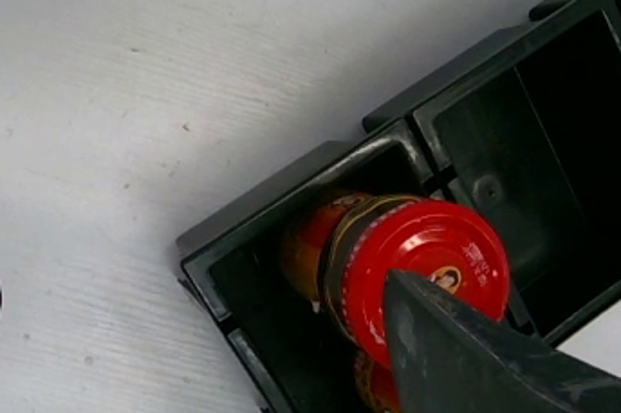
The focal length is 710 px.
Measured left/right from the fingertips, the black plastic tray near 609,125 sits 213 mm to the right.
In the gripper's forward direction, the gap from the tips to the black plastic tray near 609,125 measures 186 mm.
